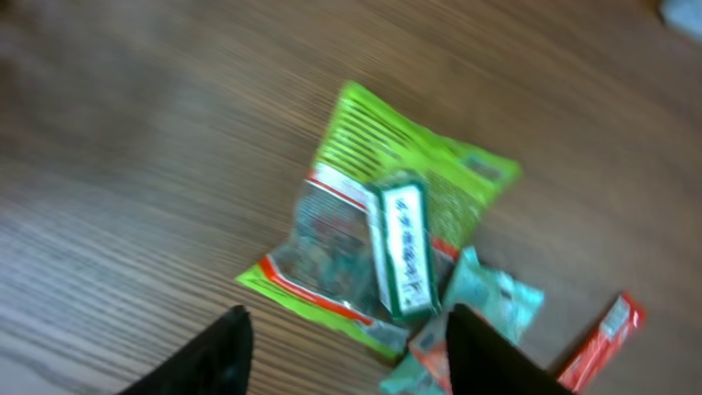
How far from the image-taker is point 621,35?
28.2 centimetres

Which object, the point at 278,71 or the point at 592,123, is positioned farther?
the point at 592,123

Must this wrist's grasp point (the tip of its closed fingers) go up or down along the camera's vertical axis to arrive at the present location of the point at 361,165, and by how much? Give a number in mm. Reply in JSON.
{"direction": "up", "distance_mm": 56}

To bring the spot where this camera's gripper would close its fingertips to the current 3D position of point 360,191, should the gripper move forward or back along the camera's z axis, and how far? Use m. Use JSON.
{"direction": "forward", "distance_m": 0.146}

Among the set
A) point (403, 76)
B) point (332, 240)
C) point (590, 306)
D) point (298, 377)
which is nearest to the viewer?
point (332, 240)

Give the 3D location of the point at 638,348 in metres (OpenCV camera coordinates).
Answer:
(0.267, 0.139, 0.327)

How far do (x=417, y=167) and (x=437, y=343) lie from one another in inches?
4.65

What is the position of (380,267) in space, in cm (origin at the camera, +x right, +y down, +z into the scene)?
(1.9, 4.6, 23.9)

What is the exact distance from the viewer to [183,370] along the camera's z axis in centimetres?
6.2

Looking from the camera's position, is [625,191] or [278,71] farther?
[625,191]

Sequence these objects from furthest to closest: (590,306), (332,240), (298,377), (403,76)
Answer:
1. (590,306)
2. (298,377)
3. (403,76)
4. (332,240)

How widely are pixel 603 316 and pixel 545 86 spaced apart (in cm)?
21.2

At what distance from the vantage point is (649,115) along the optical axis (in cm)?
29.6

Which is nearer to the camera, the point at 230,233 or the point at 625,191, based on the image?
the point at 230,233

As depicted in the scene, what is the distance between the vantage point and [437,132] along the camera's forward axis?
0.890 ft

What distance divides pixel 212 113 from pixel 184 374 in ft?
0.711

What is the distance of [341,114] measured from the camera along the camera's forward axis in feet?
0.778

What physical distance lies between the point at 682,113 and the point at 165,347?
461mm

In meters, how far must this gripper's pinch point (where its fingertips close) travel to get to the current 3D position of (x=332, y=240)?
0.145

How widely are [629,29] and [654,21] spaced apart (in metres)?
0.023

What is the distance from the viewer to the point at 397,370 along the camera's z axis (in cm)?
27.3

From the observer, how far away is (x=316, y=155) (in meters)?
0.260

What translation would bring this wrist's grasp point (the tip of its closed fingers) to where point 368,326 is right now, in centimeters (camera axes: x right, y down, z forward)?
(1.3, 6.0, 16.6)

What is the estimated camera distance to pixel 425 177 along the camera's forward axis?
24.8 centimetres

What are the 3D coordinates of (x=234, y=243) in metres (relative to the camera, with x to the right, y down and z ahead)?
(-0.086, 0.033, 0.261)

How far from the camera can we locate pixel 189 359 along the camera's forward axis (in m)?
0.065

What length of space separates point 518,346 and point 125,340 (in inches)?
12.46
